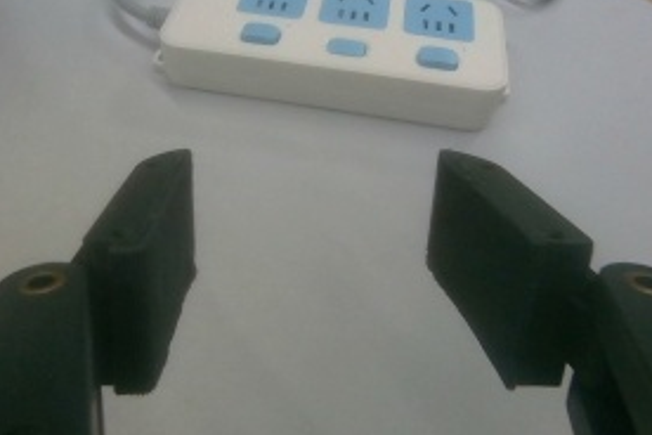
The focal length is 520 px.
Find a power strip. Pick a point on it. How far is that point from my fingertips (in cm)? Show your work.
Where the fingertips would meet: pixel (309, 183), depth ≈ 11.2 cm
Power strip: pixel (367, 50), depth ≈ 24.3 cm
Ahead = object depth - fingertip depth = 24.3 - 11.2 = 13.1 cm
Right of the fingertips ≈ 3.8 cm
Down from the fingertips ≈ -5.5 cm
Distance = √(ahead² + right² + down²) = √(13.1² + 3.8² + (-5.5)²) = 14.7 cm
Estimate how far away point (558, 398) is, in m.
0.175
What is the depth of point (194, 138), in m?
0.249
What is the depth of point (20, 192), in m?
0.229
